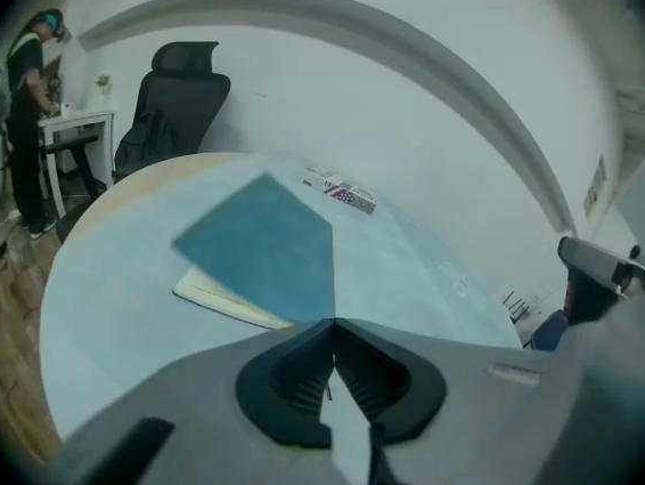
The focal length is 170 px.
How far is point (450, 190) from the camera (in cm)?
83.9
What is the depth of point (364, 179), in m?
0.856
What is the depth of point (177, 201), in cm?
22.2
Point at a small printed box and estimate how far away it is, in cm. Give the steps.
Position in the image: (326, 182)
Endpoints: (303, 171), (375, 205)
Apparent size = √((375 - 303)² + (205 - 171)²) = 80 px
Actual size ≈ 23.7 cm
Depth = focal length × actual size / apparent size = 170 × 23.7 / 80 = 50.4 cm
